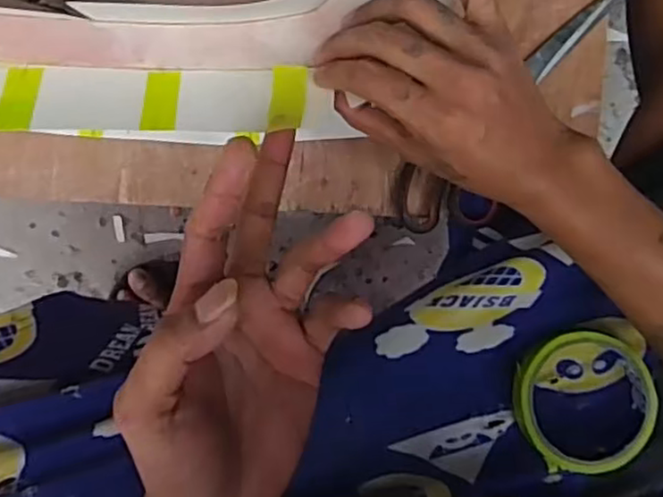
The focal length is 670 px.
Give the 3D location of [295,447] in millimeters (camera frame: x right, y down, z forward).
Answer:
(-16, 91, 325)

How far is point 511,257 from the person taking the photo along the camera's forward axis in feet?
1.463

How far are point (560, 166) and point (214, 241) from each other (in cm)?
18.3

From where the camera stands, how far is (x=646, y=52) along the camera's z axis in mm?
544

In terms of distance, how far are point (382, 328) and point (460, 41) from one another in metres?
0.202

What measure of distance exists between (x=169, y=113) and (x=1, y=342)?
0.194 metres

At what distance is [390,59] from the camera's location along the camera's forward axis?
0.313m

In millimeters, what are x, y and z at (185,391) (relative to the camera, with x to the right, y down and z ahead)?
(-60, 58, 291)

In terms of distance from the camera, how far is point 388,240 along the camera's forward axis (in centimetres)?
76.6

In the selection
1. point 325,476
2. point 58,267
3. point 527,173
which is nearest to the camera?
point 527,173

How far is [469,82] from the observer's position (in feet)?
0.998

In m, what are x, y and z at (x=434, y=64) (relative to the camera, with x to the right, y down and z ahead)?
(0.049, -0.088, 0.307)

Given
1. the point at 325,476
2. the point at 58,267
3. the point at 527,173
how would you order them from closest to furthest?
the point at 527,173, the point at 325,476, the point at 58,267

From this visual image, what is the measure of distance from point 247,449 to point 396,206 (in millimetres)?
244

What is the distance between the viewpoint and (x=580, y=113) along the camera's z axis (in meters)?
0.497

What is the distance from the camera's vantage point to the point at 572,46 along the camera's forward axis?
0.487 meters

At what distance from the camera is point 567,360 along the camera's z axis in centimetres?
46.0

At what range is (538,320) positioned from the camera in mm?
447

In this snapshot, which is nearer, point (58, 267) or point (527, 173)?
point (527, 173)

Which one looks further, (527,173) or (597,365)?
(597,365)

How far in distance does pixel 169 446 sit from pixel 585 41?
40.6 centimetres

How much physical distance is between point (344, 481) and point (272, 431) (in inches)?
5.46
